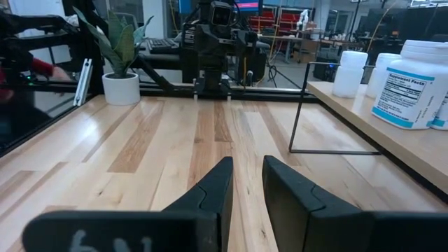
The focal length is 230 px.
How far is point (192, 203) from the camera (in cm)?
6.2
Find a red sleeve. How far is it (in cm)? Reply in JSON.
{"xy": [43, 67], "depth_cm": 86.4}
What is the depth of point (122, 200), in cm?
29.5
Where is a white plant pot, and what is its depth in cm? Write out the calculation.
Position in the image: (122, 88)
Endpoints: (104, 89), (138, 89)
Size in the image = 138 − 104 = 34 px
Real size ≈ 9.8 cm
Depth = focal length × real size ÷ size in the image = 230 × 9.8 ÷ 34 = 66.3 cm
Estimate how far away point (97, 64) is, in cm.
75.9
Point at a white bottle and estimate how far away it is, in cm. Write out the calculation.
Position in the image: (411, 95)
Endpoints: (400, 126), (431, 42)
Size in the image = √((431 − 400)² + (126 − 42)²) = 90 px
Real size ≈ 8.4 cm
Depth = focal length × real size ÷ size in the image = 230 × 8.4 ÷ 90 = 21.5 cm
